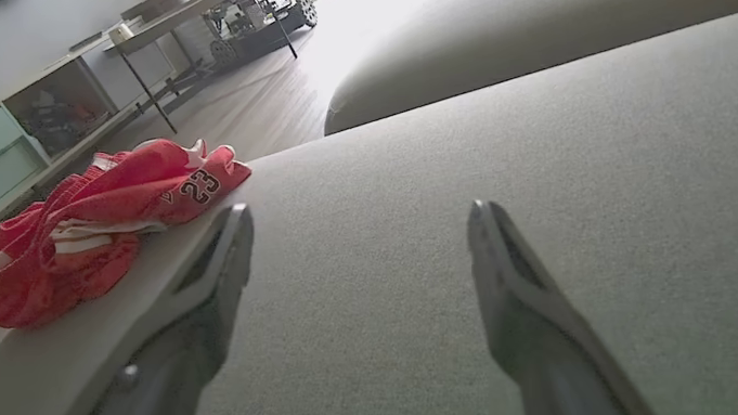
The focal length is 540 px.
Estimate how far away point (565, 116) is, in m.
0.368
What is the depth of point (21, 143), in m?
2.169
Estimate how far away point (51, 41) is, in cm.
273.0
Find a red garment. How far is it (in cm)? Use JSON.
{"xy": [59, 253], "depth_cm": 46.6}
